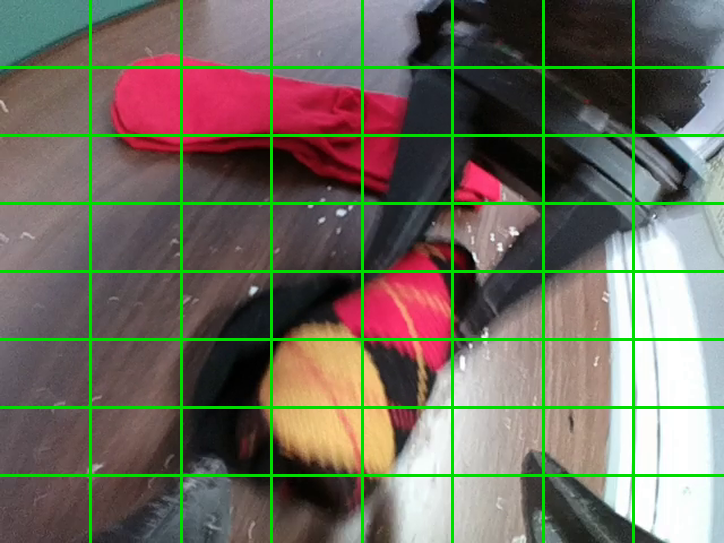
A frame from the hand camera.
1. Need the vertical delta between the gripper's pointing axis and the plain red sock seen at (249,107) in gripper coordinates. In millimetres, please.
Up by 95 mm.
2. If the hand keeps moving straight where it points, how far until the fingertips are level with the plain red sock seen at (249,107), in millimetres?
Approx. 144 mm.
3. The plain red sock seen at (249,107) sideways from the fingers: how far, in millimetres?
Left by 70 mm.
